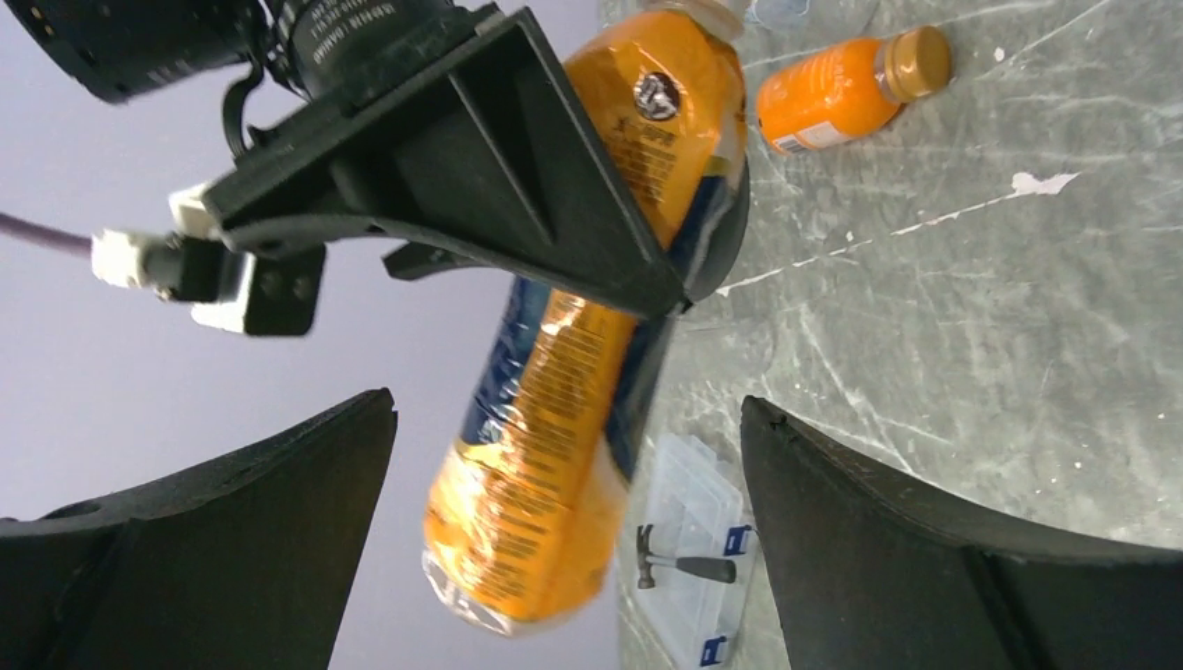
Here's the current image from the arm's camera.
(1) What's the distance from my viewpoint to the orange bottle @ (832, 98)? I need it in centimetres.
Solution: 39.6 centimetres
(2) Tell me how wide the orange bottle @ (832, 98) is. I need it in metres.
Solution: 0.061 metres
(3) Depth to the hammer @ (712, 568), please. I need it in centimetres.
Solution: 51.1 centimetres
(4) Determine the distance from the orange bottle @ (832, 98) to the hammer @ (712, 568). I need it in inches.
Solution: 14.8 inches
